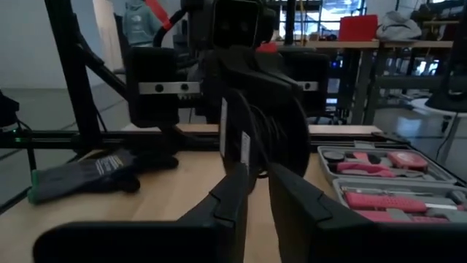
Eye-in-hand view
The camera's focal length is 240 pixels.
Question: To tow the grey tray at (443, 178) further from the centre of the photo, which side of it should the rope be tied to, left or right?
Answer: right

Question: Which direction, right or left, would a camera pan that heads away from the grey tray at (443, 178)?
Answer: left

